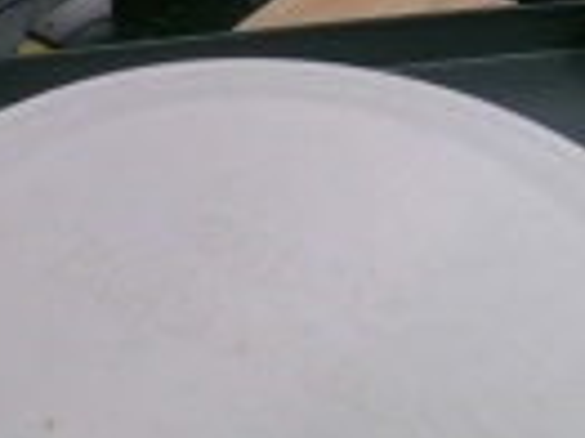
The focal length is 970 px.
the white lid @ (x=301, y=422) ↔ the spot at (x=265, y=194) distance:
23 millimeters
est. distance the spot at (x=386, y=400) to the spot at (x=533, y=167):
30 millimeters
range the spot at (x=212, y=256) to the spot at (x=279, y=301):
7 millimeters
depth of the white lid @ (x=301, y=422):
71 millimeters
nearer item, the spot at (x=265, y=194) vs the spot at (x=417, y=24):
The spot at (x=265, y=194)
